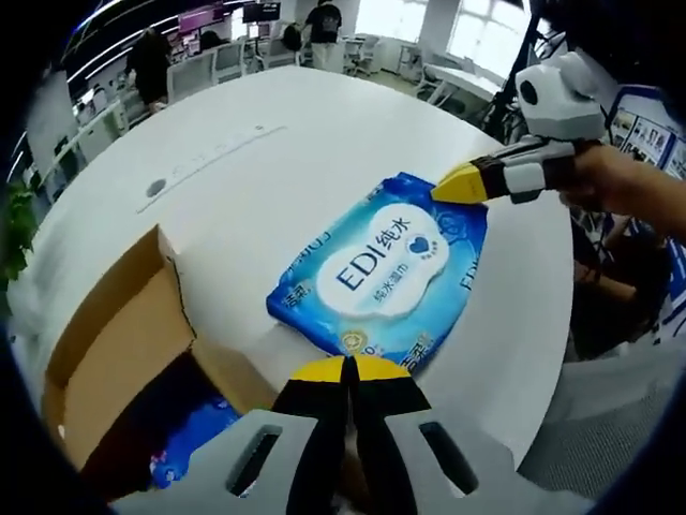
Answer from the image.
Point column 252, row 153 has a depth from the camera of 11.8 inches.
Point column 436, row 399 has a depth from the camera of 6.0 inches.
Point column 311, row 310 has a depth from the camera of 5.7 inches.
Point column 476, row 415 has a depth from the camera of 5.6 inches.
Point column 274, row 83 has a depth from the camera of 21.2 inches.
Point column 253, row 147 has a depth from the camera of 12.2 inches.
